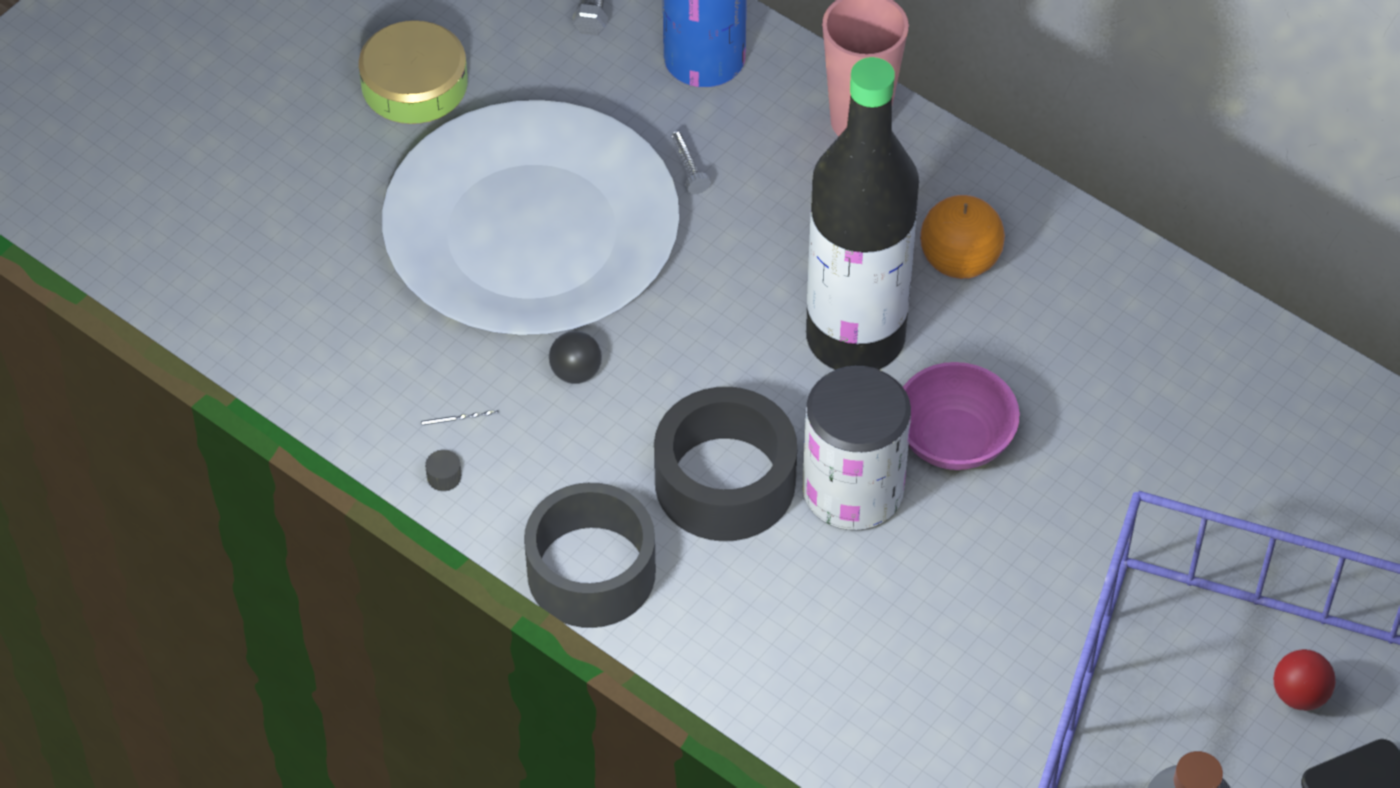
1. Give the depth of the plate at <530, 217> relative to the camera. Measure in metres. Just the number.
2.50
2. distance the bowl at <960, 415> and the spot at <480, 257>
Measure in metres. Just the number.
0.39
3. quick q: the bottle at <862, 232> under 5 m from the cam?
Yes
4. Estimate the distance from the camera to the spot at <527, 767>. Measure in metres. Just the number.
1.79
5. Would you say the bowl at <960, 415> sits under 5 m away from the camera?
Yes
